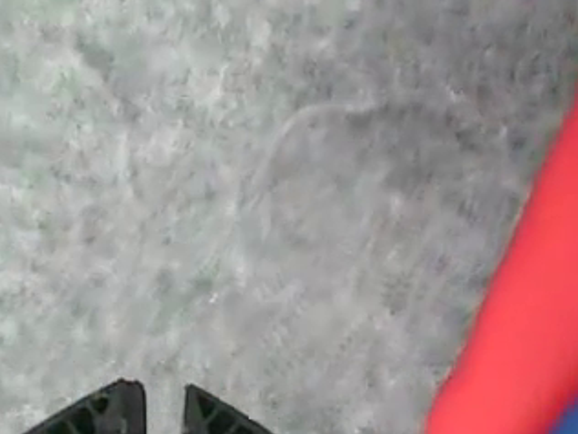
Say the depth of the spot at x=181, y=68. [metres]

Roughly 0.181 m.

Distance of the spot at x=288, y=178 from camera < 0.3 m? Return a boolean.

true

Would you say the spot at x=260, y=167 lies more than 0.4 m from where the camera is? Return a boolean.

false

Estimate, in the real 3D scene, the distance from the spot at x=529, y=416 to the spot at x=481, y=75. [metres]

I get 0.073 m.

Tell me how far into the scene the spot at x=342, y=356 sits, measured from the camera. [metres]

Roughly 0.196 m.

